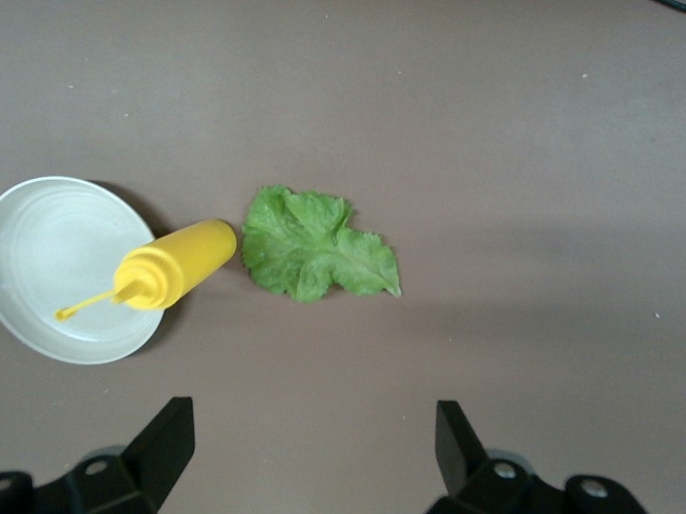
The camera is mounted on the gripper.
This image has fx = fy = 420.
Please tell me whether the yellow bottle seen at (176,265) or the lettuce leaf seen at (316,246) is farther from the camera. lettuce leaf
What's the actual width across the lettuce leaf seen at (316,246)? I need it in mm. 98
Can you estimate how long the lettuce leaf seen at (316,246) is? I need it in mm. 146
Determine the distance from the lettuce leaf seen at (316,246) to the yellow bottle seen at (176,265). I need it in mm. 151
